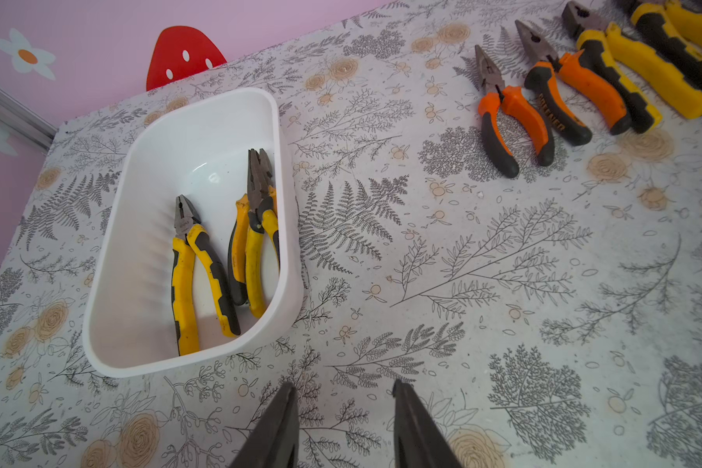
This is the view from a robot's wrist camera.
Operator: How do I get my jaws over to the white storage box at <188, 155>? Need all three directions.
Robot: Left 18.7cm, then up 3.6cm, then forward 24.7cm.
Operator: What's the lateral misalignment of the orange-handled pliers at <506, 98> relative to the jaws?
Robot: Right 15.0cm.
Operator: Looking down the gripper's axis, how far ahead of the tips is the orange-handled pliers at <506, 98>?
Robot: About 22.5cm.
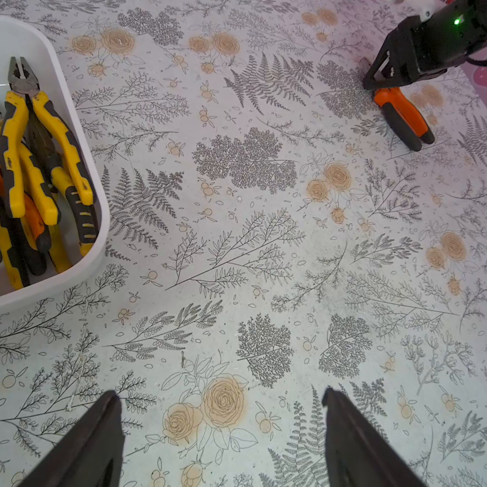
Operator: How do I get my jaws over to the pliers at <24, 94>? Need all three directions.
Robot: Left 18.9cm, then up 7.4cm, then forward 23.2cm.
